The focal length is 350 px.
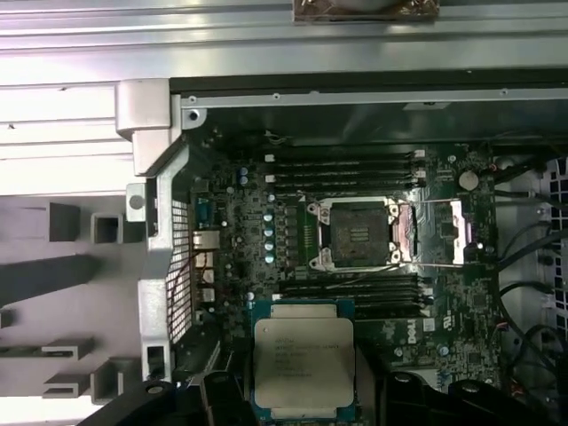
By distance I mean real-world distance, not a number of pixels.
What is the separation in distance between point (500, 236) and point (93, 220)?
1.360 feet

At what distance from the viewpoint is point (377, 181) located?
0.36 m

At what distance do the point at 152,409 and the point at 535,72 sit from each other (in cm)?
26.5

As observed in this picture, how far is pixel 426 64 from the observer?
0.39 metres

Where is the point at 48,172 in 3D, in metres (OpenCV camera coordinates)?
(-0.252, -0.049, 0.375)

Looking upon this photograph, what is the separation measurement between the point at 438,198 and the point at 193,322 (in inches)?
10.68

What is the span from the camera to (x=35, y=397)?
1.197ft

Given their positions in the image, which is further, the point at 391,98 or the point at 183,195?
the point at 183,195

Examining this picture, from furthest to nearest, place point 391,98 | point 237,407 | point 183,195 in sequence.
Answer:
point 183,195, point 391,98, point 237,407

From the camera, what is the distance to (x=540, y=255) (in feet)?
1.22

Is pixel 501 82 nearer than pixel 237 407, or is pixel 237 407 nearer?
pixel 237 407

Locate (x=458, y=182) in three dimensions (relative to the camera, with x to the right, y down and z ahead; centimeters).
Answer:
(18.0, -3.7, 35.9)

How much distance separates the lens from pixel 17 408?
0.37 metres

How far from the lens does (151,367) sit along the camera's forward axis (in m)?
0.20

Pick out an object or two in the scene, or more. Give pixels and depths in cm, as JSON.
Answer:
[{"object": "green motherboard", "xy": [240, 222], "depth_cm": 35.8}, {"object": "cpu", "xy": [303, 358], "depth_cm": 15.1}]

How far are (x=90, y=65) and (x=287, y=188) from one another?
25.6cm

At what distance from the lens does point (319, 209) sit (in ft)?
1.17

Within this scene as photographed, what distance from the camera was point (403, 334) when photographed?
35.6 cm
